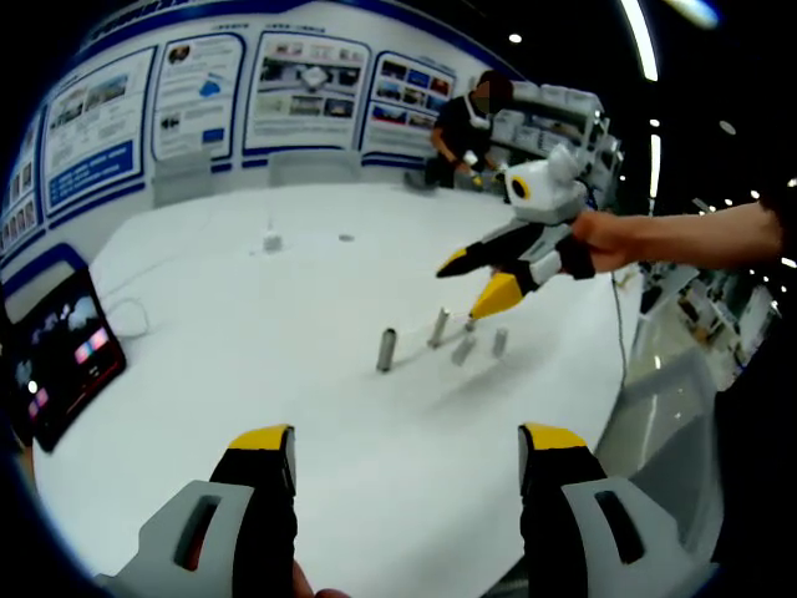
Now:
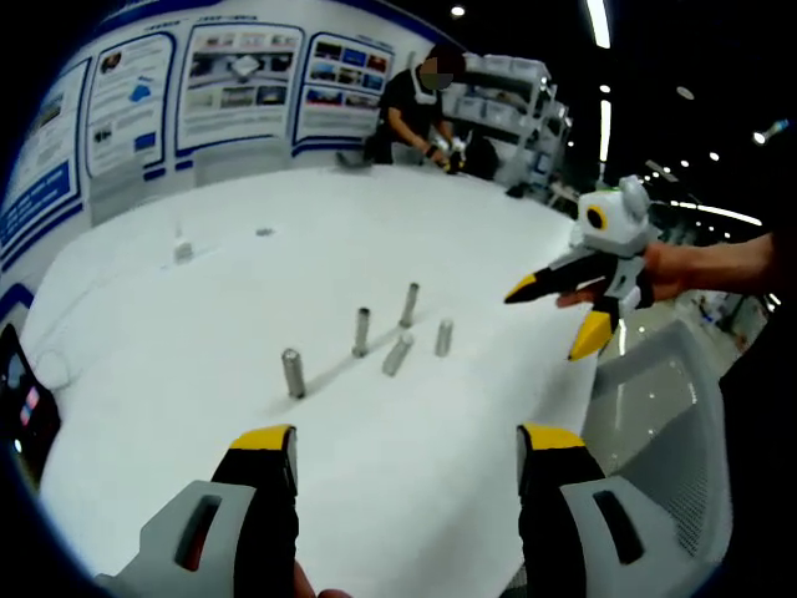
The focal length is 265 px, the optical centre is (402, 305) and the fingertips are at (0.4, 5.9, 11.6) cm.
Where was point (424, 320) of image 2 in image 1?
[484, 327]
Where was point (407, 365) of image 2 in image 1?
[469, 361]
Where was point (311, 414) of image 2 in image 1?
[380, 394]
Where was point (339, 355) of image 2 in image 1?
[417, 344]
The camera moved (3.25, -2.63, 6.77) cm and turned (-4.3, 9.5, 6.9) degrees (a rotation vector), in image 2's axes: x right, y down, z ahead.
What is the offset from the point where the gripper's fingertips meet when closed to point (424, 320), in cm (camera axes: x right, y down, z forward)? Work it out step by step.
Same point in image 1: (484, 327)
Lens distortion: small
With the camera's turn undone = (484, 327) rotated by (4.3, -9.5, -6.9) degrees = (439, 300)
Disparity in y = 300 - 320 = -20 px
Pixels from centre = 300 - 305 = -5 px
Depth = (focal length * move down - pixels from centre * move ahead) / disparity = (265 * (-2.63) - (-5) * 6.77) / (-20) = (-696.95 - (-33.85)) / (-20) = -663.1 / (-20) = 33.2 cm
Right of the camera = (x - centre x) * depth / focal length = (424 - 402) * 33.2 / 265 = 2.8 cm
Down from the camera = (y - centre y) * depth / focal length = (320 - 305) * 33.2 / 265 = 1.9 cm
Offset = (right, down, depth) - fingertips = (2.8, 1.9, 33.2) - (0.4, 5.9, 11.6) = (2.4, -4.0, 21.6) cm
Is that point where the fingertips would close? no
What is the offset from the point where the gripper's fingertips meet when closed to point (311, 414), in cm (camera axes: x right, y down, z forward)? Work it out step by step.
Same point in image 1: (380, 394)
Lens distortion: too large to triangulate
Estimated depth: about 20.7 cm
Right of the camera: about -7.9 cm
Down from the camera: about 9.5 cm
Offset = (right, down, depth) - fingertips = (-7.9, 9.5, 20.7) - (0.4, 5.9, 11.6) = (-8.3, 3.6, 9.1) cm
Is that point where the fingertips would close? no
